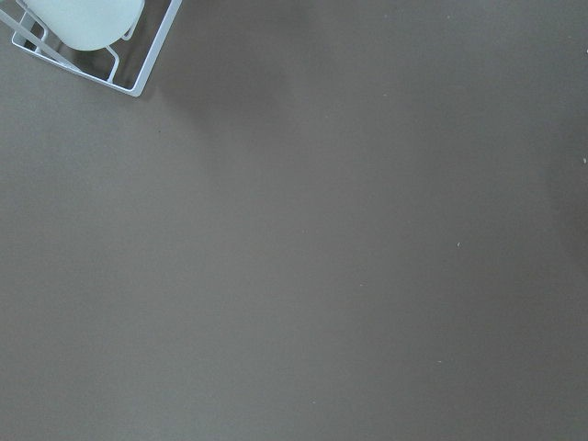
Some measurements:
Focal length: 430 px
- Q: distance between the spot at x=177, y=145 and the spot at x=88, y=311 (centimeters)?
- 17.1 centimeters
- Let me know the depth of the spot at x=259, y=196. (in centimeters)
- 38.2 centimeters
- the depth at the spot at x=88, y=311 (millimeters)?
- 385 millimeters
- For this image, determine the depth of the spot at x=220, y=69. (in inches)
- 15.5 inches
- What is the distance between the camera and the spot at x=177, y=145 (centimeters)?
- 39.1 centimeters
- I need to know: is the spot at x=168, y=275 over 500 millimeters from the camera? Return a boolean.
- false
